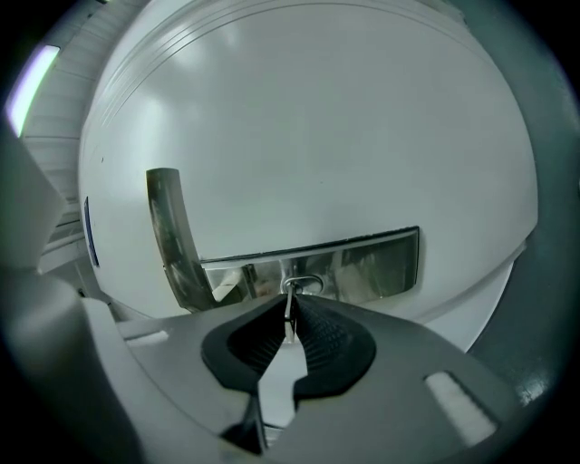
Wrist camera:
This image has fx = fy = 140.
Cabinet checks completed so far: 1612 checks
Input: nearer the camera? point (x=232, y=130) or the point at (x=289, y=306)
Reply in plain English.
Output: It's the point at (x=289, y=306).
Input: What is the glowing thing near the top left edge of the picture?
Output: It is a bright, elongated light.
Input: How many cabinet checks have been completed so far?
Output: 1612 checks
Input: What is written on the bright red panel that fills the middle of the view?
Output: The big panel filling the middle of the view is white, not red, and no writing can be made out on it.
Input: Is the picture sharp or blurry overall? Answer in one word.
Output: Blurry
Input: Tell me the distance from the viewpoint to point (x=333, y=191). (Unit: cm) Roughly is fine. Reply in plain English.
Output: That's 12cm.
